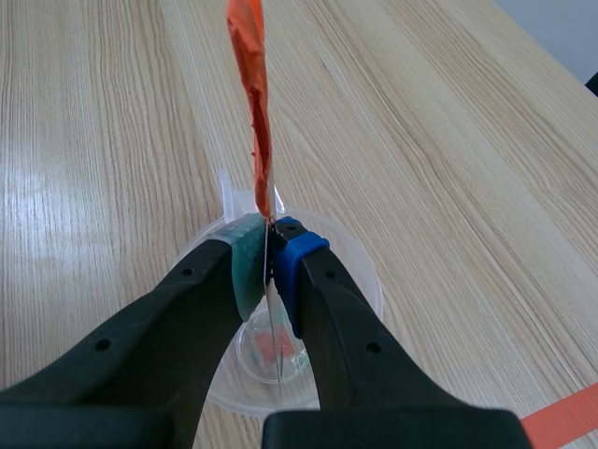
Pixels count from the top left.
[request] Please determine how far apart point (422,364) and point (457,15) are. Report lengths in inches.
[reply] 16.2 inches
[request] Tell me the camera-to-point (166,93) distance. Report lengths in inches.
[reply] 13.4 inches
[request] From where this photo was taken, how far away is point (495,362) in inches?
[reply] 9.1 inches
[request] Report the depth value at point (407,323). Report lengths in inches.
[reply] 9.5 inches
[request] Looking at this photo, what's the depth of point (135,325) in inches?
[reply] 2.7 inches
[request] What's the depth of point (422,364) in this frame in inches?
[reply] 9.0 inches
